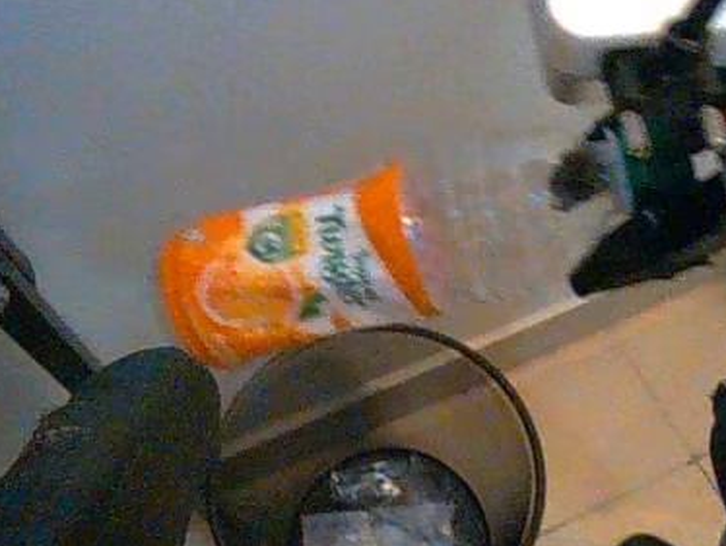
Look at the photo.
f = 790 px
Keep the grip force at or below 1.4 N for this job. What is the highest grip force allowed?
1.4 N
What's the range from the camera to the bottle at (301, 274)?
27.4cm
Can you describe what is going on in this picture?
A clear plastic bottle with an orange and white label is beside a dark gripper, above a round see-through bin next to a grey surface and a tiled floor.
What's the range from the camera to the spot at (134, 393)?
8.4cm
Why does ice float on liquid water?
Ice is less dense than liquid water.
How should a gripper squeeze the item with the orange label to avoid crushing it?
Gently, with light pressure
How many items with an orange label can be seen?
One
